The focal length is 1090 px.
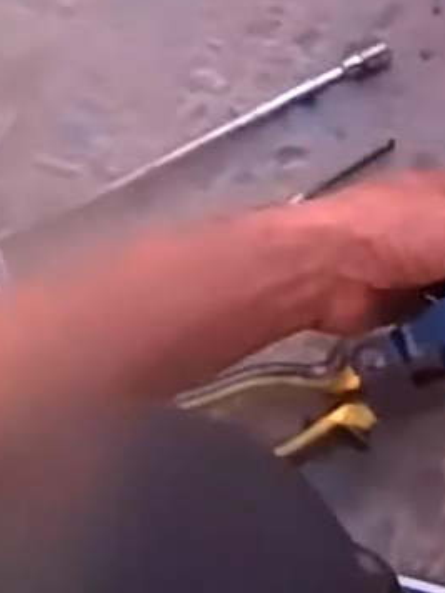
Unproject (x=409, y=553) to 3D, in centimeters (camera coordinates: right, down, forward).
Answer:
(11.1, 15.2, 64.8)

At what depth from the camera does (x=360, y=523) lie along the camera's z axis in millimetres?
646

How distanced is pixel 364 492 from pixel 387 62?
10.41 inches

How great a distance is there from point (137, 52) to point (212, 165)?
0.283 ft

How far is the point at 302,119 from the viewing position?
67.6cm

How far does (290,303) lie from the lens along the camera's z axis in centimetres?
47.8

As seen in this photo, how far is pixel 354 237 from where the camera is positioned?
1.554 feet

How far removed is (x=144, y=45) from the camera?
0.679m

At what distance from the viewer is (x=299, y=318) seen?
19.15 inches

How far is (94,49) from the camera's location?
0.681 meters

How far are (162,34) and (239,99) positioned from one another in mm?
64

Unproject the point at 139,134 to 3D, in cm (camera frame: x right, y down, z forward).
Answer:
(-5.1, -10.0, 67.2)

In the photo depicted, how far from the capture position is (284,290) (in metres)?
0.473

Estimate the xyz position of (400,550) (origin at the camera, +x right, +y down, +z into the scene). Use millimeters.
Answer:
(106, 149, 646)

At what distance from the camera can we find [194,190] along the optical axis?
670 millimetres

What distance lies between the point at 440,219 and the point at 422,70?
21.5 centimetres
